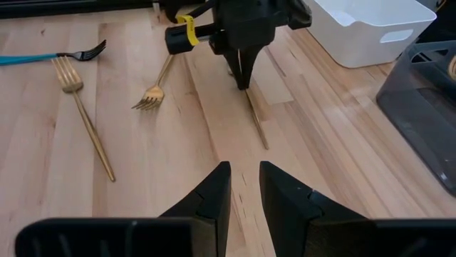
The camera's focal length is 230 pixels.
### Would someone who claims the gold utensil seen at (70, 79) lies right of the image centre be mistaken?
Yes

### Which direction, right or left, would the gold handle seen at (90, 129) travel in this view if relocated farther from the gripper on the same side?
Left

